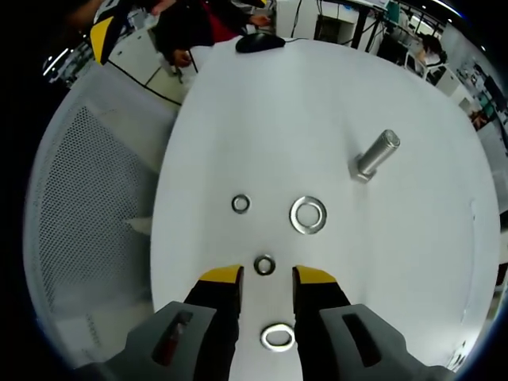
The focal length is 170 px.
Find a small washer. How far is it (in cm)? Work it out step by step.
Pixel: (265, 257)
Endpoints: (254, 265), (275, 265)
Size in the image = 275 − 254 = 21 px
Actual size ≈ 1.8 cm
Distance from the camera = focal length × actual size ÷ size in the image = 170 × 1.8 ÷ 21 = 14.6 cm
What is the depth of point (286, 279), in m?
0.132
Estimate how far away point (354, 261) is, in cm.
13.2
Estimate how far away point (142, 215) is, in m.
0.161
